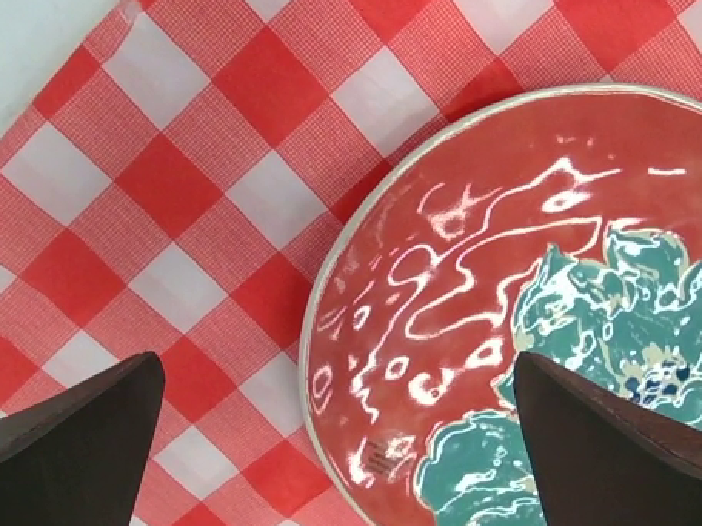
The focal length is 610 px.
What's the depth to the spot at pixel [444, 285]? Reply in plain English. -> The spot at pixel [444, 285] sits about 0.243 m away.
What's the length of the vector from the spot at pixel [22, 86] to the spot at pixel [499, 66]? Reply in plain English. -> Best guess: 0.184 m.
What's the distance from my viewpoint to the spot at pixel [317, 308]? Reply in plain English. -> It's roughly 0.230 m from the lens.
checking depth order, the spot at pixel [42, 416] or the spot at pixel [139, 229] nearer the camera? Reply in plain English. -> That's the spot at pixel [42, 416].
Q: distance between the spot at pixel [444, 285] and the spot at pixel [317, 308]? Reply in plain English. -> 0.052 m
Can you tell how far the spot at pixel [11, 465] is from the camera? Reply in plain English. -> The spot at pixel [11, 465] sits about 0.081 m away.
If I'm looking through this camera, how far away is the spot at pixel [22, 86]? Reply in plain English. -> It's roughly 0.236 m from the lens.
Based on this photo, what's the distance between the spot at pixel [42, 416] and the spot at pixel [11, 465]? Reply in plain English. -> Best guess: 0.019 m.
